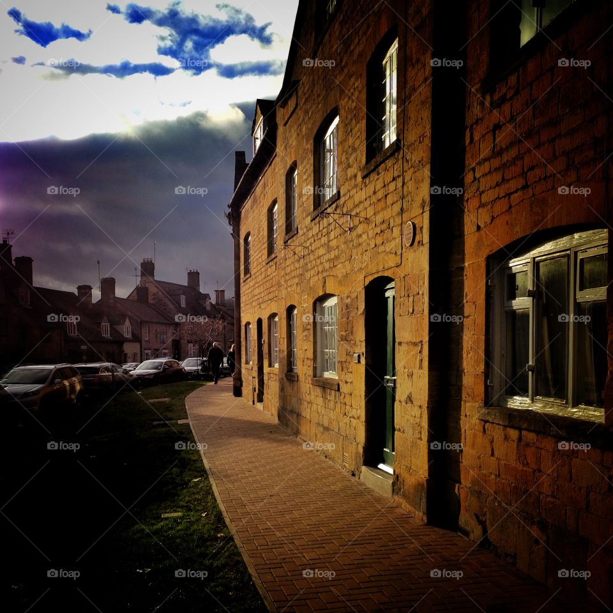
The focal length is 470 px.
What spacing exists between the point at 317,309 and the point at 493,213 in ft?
17.5

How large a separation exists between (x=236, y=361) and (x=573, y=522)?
54.2ft

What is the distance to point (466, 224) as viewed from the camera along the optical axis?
518cm

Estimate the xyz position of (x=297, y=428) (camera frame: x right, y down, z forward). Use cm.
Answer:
(-21, 274, 1062)

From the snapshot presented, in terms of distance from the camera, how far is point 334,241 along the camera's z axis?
8.58m

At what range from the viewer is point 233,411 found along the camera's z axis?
50.2 feet

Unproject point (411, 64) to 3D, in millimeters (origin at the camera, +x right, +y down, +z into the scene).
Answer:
(1324, -3055, 5973)

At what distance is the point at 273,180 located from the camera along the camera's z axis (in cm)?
1379

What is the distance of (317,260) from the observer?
9.57 metres

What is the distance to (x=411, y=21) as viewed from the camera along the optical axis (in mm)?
6012

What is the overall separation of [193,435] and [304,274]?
4614 millimetres

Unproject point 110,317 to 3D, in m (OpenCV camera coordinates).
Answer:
(-20.54, 1.11, 49.72)

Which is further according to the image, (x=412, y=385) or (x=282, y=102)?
(x=282, y=102)

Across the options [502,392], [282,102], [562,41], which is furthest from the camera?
[282,102]

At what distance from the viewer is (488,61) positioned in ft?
15.9

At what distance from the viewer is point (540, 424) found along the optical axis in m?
4.04

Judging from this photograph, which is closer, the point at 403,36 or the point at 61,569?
the point at 61,569

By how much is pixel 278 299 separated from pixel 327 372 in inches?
151

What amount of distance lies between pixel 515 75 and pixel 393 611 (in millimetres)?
4742

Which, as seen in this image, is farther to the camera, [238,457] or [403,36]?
[238,457]

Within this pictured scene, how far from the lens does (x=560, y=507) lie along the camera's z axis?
3.85m

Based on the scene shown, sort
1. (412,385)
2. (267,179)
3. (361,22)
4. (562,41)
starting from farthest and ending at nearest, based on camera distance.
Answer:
(267,179) > (361,22) > (412,385) > (562,41)

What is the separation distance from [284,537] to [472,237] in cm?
375
